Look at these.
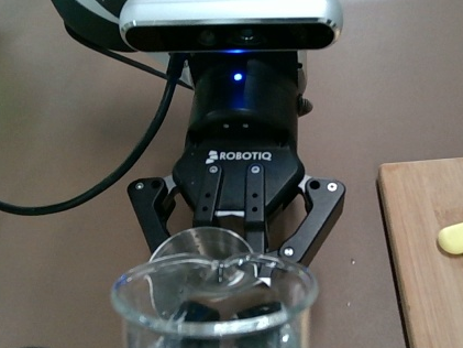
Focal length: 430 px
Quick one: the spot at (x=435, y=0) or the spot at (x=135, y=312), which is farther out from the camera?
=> spot at (x=435, y=0)
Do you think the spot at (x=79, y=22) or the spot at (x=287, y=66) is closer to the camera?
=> spot at (x=287, y=66)
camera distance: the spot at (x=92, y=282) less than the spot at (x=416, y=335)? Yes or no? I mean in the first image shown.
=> no
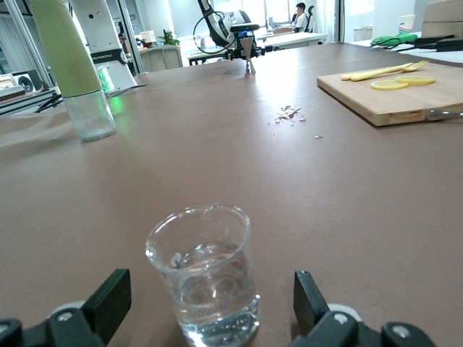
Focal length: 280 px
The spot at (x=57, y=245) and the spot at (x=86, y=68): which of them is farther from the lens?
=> spot at (x=86, y=68)
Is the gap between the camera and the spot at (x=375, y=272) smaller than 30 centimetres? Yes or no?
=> yes
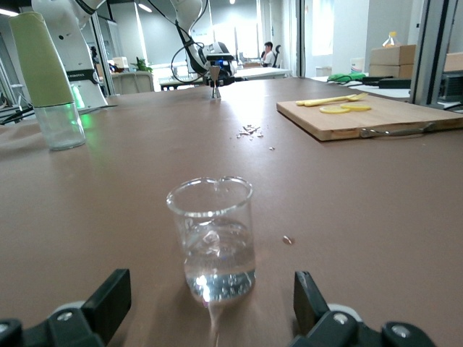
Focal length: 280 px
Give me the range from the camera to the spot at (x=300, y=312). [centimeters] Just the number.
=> 13.6
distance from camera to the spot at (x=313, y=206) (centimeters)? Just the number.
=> 25.0
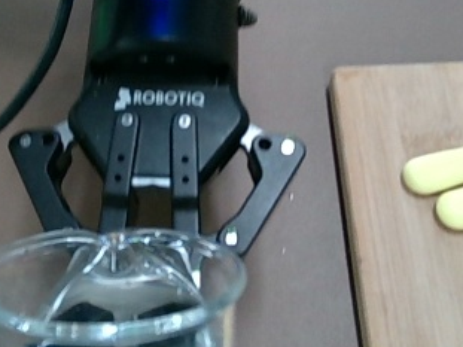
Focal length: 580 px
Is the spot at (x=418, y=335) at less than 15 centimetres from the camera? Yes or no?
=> no
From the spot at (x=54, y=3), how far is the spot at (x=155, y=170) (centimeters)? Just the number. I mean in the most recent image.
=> 27.9
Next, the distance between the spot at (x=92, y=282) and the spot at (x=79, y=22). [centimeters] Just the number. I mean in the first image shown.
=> 20.9
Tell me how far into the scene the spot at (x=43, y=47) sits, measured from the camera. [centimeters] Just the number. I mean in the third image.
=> 48.4
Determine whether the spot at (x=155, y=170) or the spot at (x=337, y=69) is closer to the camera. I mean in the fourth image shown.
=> spot at (x=155, y=170)
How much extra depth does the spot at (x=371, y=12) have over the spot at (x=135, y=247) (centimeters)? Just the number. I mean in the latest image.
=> 27.3
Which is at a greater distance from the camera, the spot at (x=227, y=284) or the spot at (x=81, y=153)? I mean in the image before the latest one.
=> spot at (x=81, y=153)
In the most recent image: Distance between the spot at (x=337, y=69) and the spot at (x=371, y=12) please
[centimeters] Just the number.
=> 7.2
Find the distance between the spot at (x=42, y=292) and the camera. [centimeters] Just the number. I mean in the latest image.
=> 13.1
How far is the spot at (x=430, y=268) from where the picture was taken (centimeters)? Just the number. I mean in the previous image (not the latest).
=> 16.7
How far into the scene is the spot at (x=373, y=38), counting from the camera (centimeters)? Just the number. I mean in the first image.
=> 49.4
